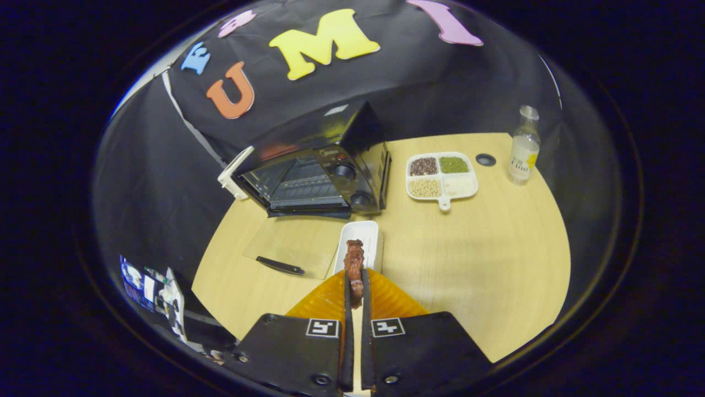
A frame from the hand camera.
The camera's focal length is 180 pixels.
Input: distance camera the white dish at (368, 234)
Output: 12.7in
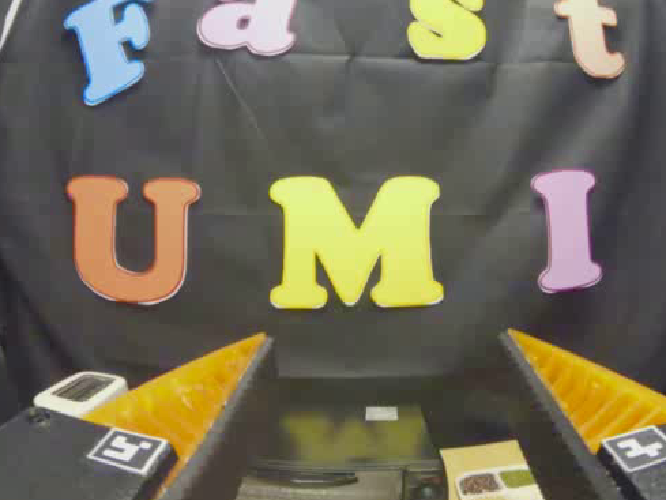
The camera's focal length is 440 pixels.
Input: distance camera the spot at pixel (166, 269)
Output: 34.8in
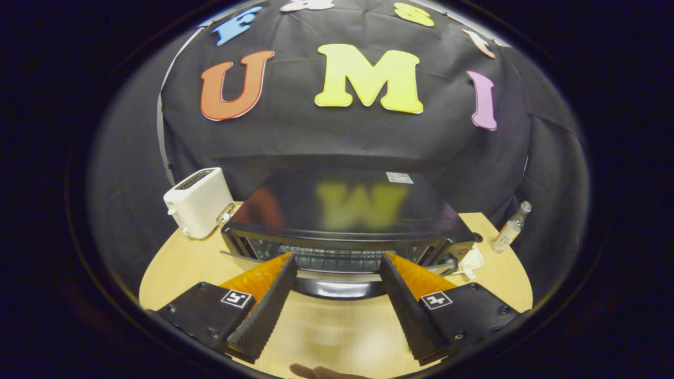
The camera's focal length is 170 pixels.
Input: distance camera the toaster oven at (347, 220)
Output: 7.7in
